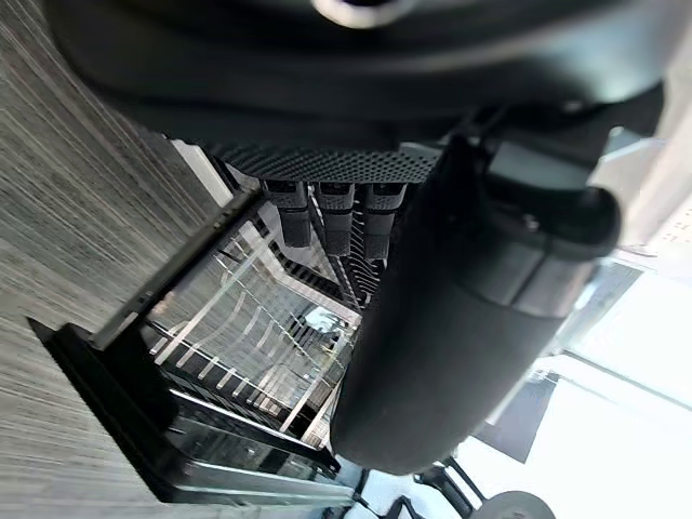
Need the camera-distance difference: point x=155, y=438 minus point x=574, y=69. -> about 173 mm
Need the camera-distance difference: point x=36, y=60 minus point x=596, y=237. -> about 416 mm
Need the camera-distance difference: point x=175, y=203 minus point x=34, y=41. -> about 280 mm
depth of point x=572, y=191 -> about 43 mm
What's the 3D distance point x=175, y=203 to point x=574, y=69? -> about 830 mm
how far away is point x=34, y=41 from point x=572, y=191 -> about 725 mm
Please compute the straight-line distance between point x=155, y=438 and point x=596, y=237. -> about 265 mm
